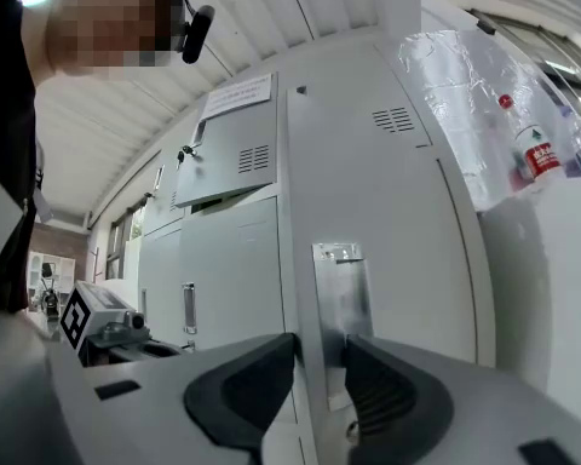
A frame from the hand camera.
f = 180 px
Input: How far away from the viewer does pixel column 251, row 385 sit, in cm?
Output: Somewhere near 6.4 cm.
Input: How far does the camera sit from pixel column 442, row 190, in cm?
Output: That's 22.1 cm.
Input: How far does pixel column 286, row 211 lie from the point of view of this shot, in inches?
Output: Roughly 13.0 in.
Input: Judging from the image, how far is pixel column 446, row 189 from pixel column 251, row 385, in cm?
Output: Roughly 32.7 cm in a straight line.
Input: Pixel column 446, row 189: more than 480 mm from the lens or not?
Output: No.
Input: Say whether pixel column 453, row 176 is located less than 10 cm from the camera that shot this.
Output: No.
